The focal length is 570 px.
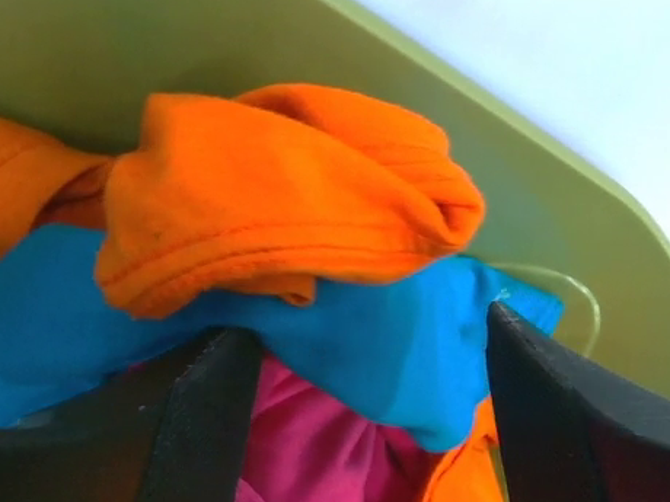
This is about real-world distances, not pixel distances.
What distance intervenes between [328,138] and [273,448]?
4.26 inches

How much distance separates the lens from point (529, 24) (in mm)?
152

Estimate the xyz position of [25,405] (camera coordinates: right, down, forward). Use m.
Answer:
(-0.081, 0.040, 0.155)

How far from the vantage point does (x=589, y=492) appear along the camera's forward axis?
68 millimetres

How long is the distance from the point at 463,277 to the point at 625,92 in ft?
0.315

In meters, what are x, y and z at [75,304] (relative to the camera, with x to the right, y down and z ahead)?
(-0.061, 0.013, 0.139)

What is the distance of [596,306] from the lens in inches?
9.72

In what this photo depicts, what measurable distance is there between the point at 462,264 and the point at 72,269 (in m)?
0.155

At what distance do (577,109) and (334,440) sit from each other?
0.137 meters

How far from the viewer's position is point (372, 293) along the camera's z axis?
14.0cm

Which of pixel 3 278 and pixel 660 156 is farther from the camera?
pixel 660 156

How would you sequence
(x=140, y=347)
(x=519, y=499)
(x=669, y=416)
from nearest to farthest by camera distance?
(x=669, y=416) < (x=519, y=499) < (x=140, y=347)

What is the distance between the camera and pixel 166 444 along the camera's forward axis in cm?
7.9

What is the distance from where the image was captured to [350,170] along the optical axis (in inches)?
4.41

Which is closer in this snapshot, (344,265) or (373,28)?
(344,265)

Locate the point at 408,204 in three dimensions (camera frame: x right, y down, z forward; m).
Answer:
(0.015, -0.009, 0.115)

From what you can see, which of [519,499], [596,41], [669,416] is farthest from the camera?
[596,41]

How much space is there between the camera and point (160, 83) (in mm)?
164

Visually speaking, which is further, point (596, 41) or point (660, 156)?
point (660, 156)

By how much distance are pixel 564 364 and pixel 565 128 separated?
0.397 feet

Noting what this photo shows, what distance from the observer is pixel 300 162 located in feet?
0.354

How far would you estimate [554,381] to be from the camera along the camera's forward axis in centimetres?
9.1
